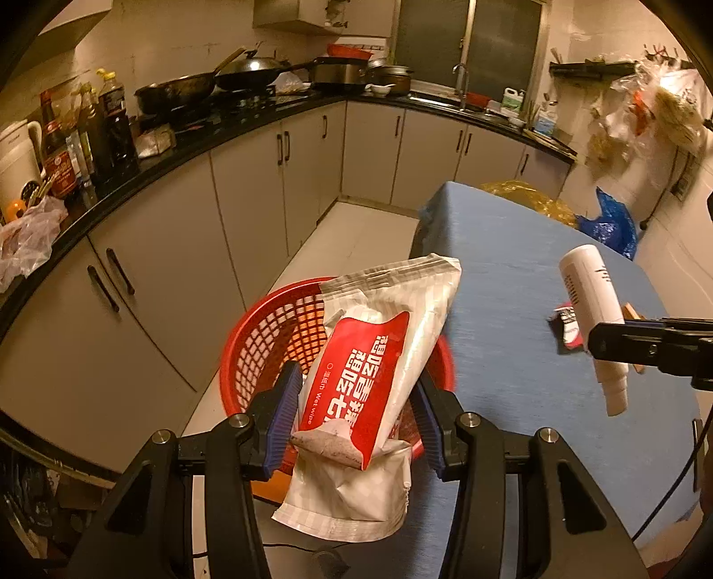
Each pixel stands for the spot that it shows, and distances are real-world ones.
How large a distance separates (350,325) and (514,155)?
170.4 centimetres

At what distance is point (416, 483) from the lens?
0.178 m

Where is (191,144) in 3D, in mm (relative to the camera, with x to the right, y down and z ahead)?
(-389, -361, 495)

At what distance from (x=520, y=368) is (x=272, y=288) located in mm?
1172

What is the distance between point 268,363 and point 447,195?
44.7 centimetres

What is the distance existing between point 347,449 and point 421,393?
3.3 cm

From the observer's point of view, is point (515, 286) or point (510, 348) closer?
point (510, 348)

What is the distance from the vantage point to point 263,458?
63 mm

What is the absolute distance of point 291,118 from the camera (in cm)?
89.1

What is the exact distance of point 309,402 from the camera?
9.3 centimetres

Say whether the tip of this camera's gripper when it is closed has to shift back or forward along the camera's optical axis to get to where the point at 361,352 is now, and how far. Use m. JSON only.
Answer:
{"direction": "back", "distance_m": 0.029}

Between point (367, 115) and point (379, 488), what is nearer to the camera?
point (379, 488)

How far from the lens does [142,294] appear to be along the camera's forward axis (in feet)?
1.643

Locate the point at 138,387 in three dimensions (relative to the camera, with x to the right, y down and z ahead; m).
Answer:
(-0.566, 0.238, 0.523)

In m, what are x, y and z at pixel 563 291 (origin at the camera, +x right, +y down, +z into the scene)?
(0.330, -0.007, 0.341)

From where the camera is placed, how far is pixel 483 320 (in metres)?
0.285

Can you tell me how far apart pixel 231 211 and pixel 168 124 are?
1.176ft

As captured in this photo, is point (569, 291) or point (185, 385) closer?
point (569, 291)

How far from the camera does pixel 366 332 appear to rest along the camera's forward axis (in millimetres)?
108

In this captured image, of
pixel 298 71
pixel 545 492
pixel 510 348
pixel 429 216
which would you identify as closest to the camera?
pixel 545 492

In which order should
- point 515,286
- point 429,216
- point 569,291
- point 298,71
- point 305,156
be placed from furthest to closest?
point 298,71, point 305,156, point 429,216, point 515,286, point 569,291

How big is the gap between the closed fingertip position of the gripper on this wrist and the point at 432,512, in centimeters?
13.7

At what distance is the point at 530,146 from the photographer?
1180 millimetres

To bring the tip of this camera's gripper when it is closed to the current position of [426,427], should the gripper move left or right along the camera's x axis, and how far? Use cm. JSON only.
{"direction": "right", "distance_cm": 2.4}

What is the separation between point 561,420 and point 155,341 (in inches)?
32.46

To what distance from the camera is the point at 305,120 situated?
3.275 feet

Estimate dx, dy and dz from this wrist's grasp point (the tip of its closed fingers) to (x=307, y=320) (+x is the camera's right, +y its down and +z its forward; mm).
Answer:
(-55, -7, 185)
